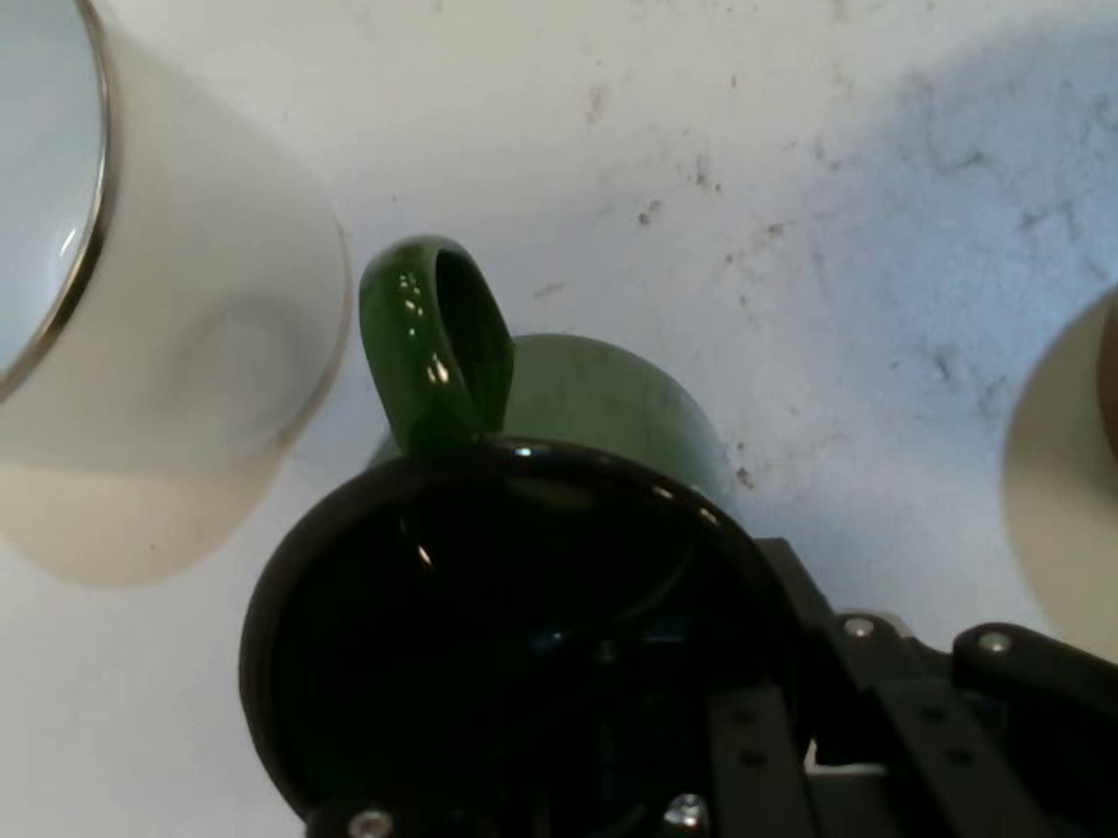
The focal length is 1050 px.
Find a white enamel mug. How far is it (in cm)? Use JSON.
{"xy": [173, 350], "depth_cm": 22.4}
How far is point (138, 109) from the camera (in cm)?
20.0
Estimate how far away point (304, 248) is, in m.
0.264
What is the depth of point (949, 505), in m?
0.234
